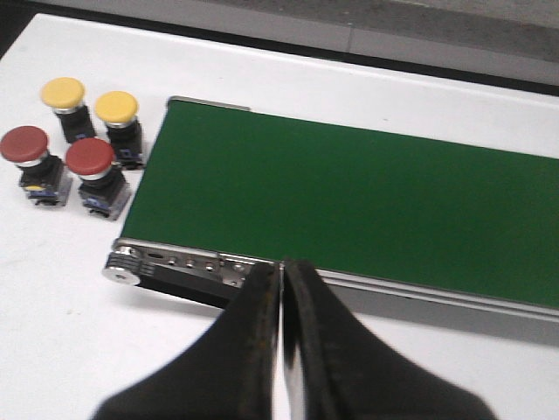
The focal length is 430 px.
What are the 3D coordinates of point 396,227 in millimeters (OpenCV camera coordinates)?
(95, 30, 349)

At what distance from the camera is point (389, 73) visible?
0.56 meters

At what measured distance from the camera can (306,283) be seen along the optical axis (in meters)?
0.10

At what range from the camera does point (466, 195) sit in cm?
37.2

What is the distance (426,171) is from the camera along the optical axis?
38.3cm

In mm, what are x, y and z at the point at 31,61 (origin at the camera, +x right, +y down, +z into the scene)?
(-296, -153, 514)

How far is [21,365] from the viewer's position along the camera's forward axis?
33.0 cm

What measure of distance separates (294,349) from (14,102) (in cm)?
50.1

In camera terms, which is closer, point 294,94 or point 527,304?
point 527,304

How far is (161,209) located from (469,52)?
0.42 m

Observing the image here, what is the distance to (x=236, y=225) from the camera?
337mm

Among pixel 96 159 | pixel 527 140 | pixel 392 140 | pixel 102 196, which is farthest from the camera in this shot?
pixel 527 140

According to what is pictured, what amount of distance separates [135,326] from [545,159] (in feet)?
1.29

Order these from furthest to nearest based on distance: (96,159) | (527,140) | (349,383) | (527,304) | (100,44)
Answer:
(100,44)
(527,140)
(96,159)
(527,304)
(349,383)

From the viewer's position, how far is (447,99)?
0.54 m

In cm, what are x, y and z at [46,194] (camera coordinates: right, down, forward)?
(-21.0, 0.4, 38.8)

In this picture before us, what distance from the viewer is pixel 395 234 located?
0.34m

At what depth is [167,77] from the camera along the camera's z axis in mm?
519

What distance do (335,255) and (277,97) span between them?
0.825ft

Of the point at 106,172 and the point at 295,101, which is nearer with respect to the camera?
the point at 106,172

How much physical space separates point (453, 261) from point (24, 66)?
1.679 feet

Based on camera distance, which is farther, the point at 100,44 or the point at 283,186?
the point at 100,44

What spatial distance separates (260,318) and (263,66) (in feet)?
1.63
